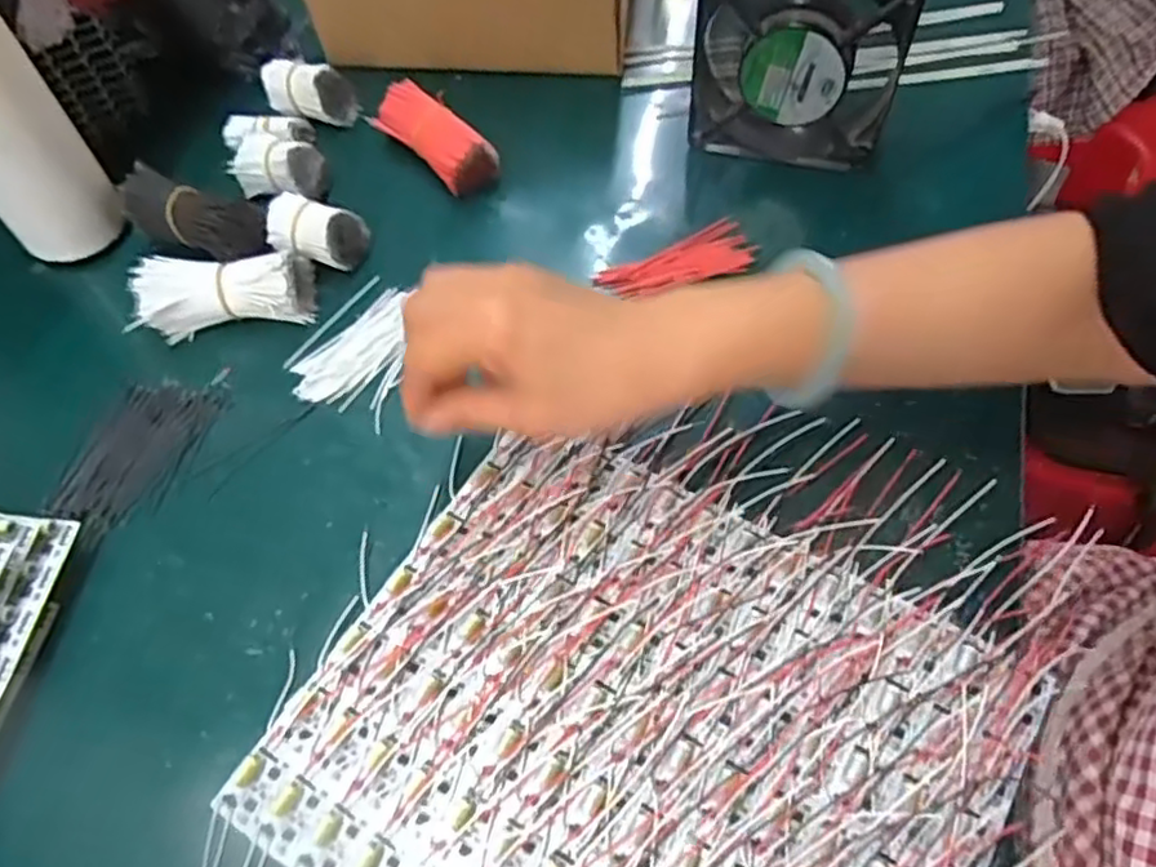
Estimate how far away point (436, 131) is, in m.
0.489
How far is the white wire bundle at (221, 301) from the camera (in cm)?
45.2
